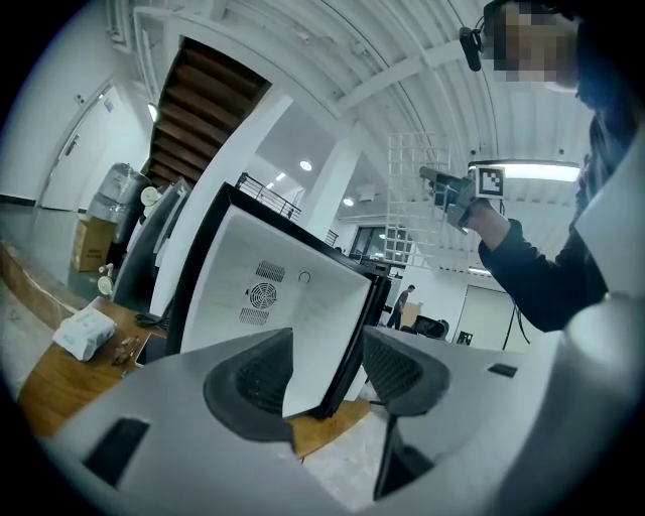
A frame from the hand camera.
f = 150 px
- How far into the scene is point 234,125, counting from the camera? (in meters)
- 1.382 meters
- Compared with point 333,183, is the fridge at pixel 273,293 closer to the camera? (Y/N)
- Y
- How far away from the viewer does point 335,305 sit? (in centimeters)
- 46.3 centimeters
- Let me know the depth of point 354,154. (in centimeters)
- 145.9 centimeters
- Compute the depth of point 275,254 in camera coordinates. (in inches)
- 17.5 inches
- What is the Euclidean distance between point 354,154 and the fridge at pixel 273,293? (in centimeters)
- 165.1 centimeters
